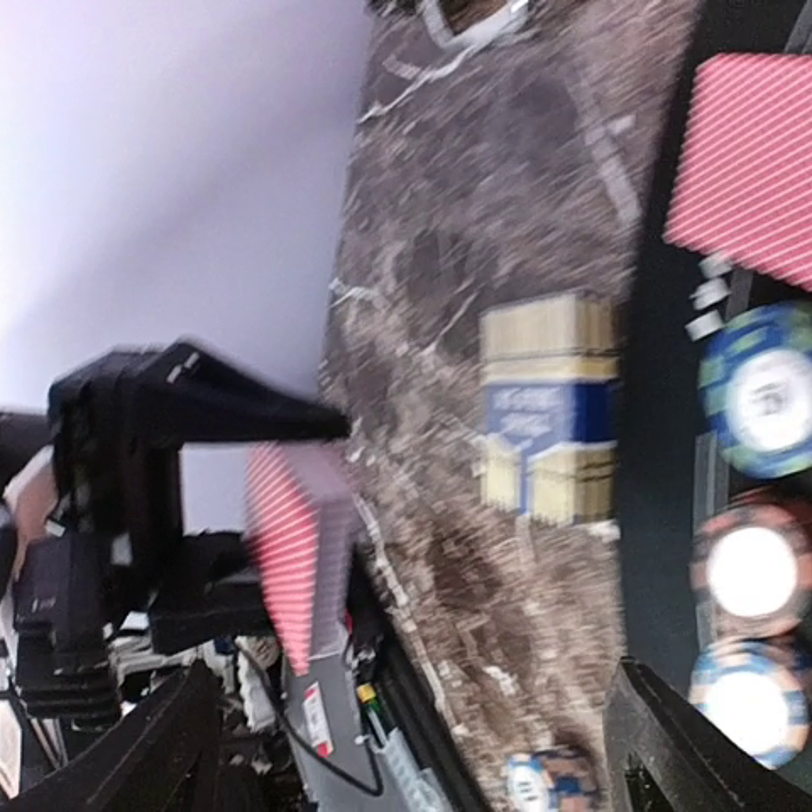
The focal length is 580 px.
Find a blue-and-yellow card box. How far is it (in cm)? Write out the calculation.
Position in the image: (548, 347)
Opposite edges: (548, 297), (551, 523)
Size in pixels = √((551 - 548)² + (523 - 297)²) = 226 px
Physical size ≈ 9.0 cm
Depth = focal length × physical size / size in pixels = 580 × 9.0 / 226 = 23.1 cm
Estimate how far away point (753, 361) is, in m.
0.139
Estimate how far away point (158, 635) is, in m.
0.187
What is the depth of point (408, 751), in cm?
40.0
